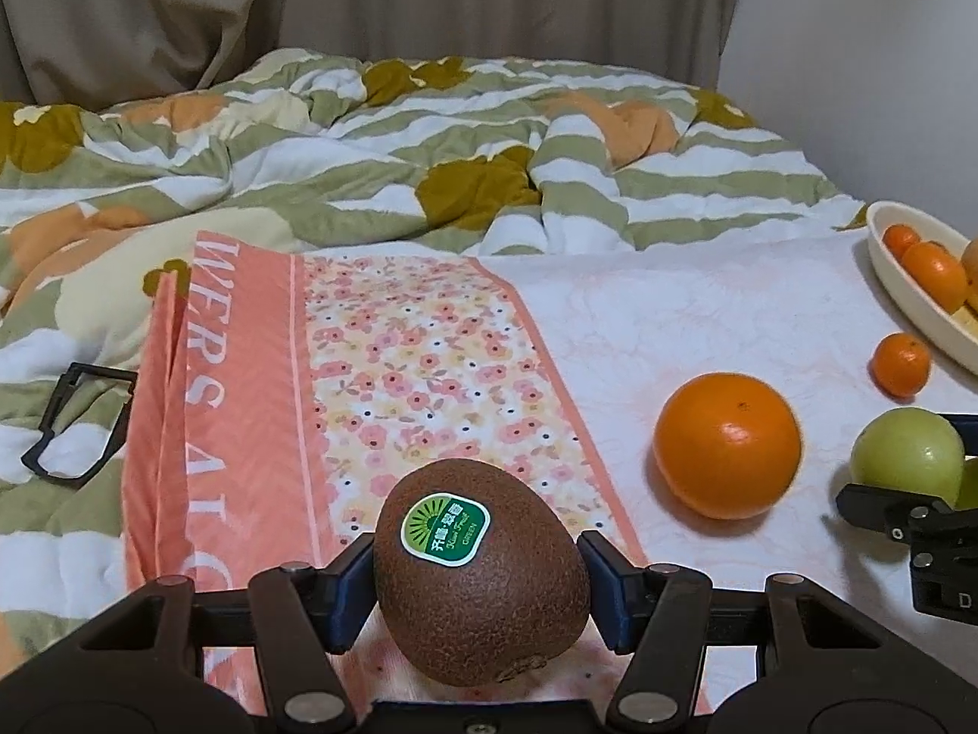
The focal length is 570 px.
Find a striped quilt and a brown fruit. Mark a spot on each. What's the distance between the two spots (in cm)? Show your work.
Striped quilt: pixel (42, 232), depth ≈ 53.8 cm
Brown fruit: pixel (483, 595), depth ≈ 11.9 cm
Offset in the image plane ≈ 63.7 cm
Depth offset = 53.8 - 11.9 = 41.9 cm
Total distance = √(offset in the image plane² + depth offset²) = √(63.7² + 41.9²) = 76.2 cm
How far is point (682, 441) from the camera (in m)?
0.194
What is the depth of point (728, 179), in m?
0.793
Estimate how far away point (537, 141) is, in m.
0.762
